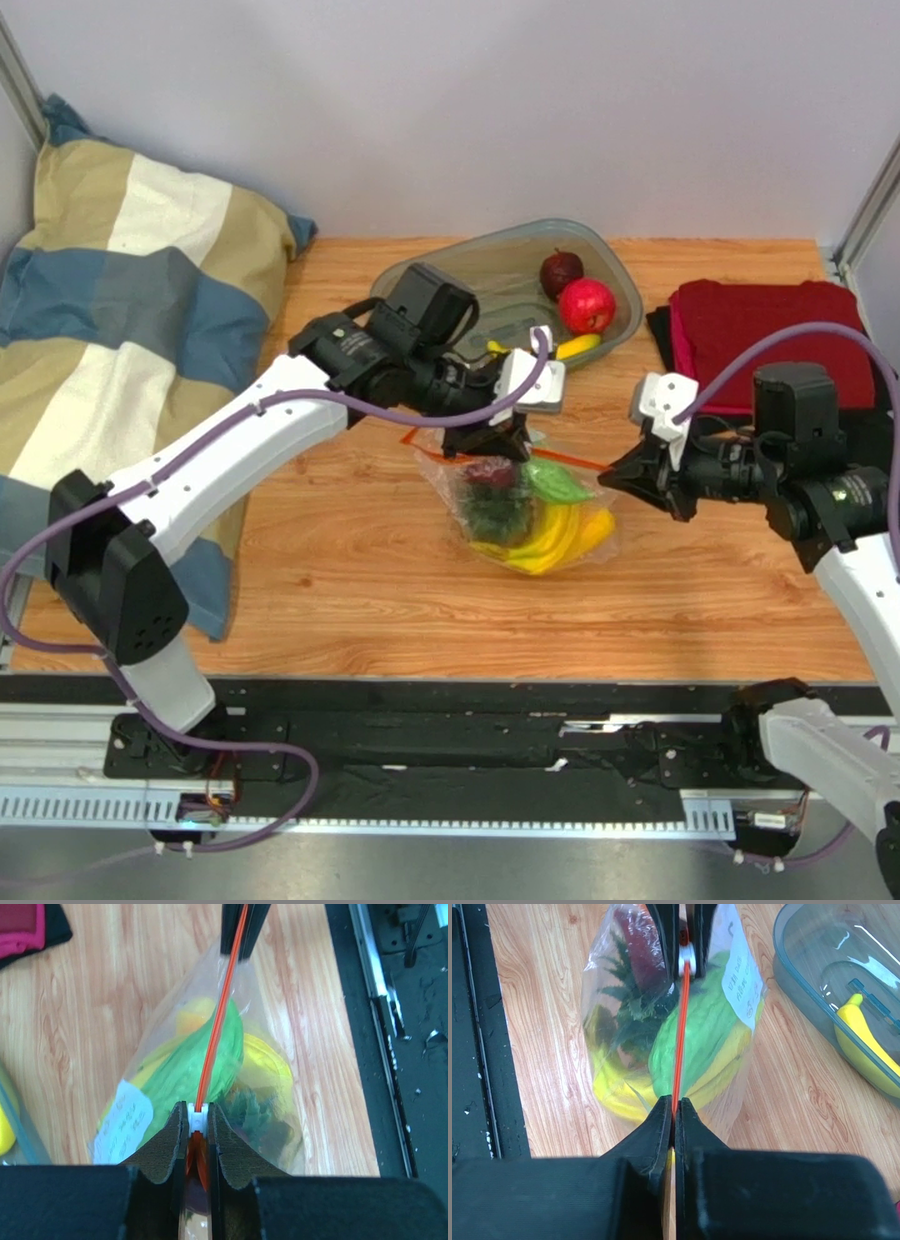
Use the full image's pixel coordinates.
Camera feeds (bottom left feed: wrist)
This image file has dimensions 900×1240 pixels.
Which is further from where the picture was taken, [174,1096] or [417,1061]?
[417,1061]

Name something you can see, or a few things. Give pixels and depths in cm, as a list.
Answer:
- white slider [197,1116]: 13.2 cm

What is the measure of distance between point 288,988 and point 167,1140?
12.84 inches

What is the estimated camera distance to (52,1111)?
0.37m

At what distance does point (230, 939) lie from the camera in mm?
140

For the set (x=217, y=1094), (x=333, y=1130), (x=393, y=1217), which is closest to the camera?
(x=393, y=1217)

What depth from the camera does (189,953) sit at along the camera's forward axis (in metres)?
0.39

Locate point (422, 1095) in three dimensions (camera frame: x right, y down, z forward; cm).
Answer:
(22.8, 2.7, 36.4)

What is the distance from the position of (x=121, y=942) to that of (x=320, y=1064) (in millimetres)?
298

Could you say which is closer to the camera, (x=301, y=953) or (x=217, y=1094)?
(x=217, y=1094)

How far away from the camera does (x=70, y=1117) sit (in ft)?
1.20

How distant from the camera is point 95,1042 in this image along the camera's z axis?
376mm

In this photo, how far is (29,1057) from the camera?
1.231 feet

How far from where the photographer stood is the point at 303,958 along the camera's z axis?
0.39 meters

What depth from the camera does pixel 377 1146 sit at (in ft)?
1.20

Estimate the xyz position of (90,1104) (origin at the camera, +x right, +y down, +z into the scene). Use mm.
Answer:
(-169, 42, 368)

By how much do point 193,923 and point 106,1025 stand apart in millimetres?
173

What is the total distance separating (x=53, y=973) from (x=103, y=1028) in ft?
0.35
